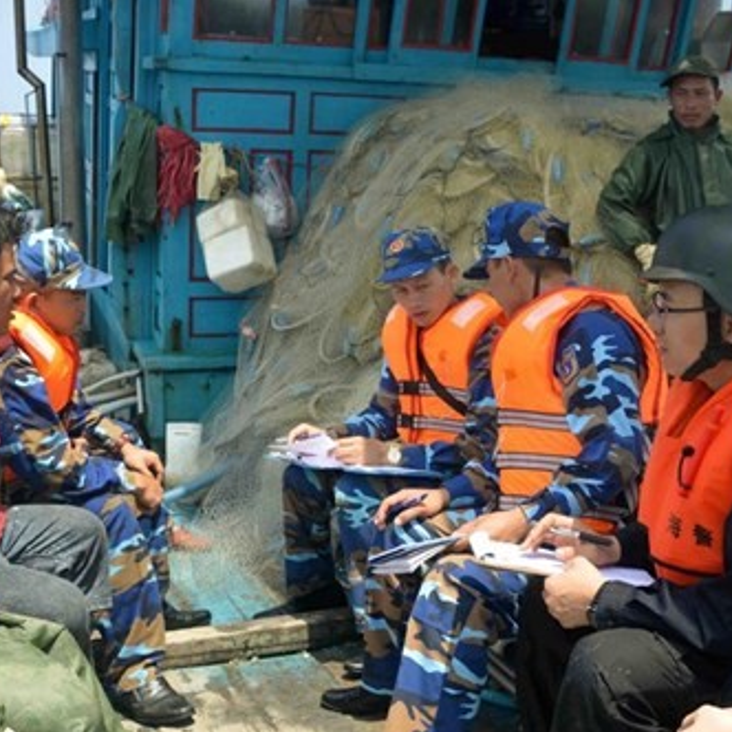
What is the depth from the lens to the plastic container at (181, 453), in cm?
680.1
